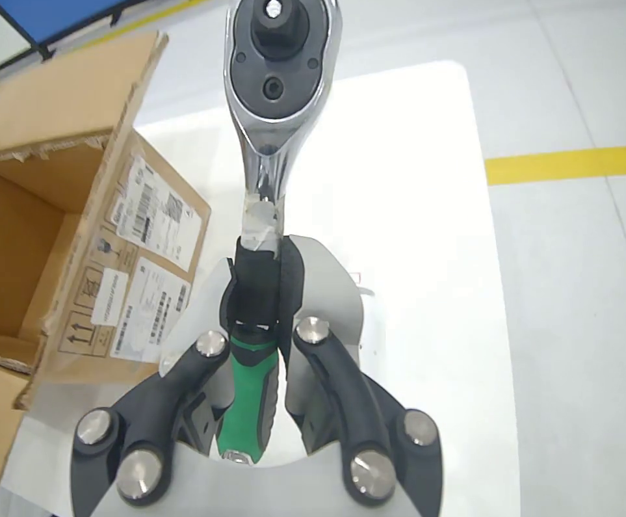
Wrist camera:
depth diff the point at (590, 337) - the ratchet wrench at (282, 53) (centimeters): 72.8
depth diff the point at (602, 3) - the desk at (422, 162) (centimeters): 78.6
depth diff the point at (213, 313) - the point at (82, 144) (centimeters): -20.2
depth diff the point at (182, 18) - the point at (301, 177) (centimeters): 139.9
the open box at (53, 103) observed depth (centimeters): 32.3
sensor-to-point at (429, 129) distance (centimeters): 37.4
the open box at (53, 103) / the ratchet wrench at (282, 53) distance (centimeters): 40.8
